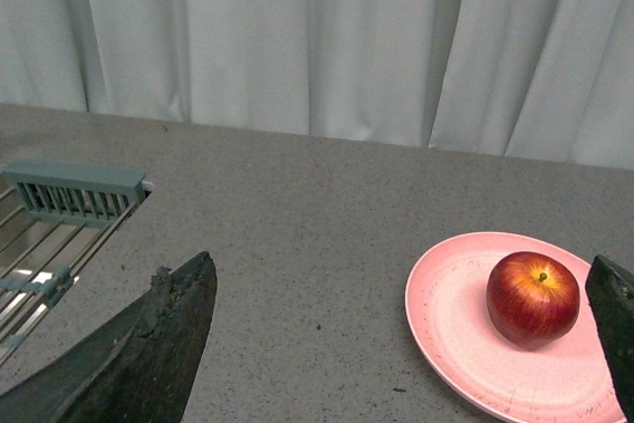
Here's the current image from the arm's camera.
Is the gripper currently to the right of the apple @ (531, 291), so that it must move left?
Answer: No.
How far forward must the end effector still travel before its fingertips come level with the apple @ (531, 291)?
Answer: Around 20.6 centimetres.
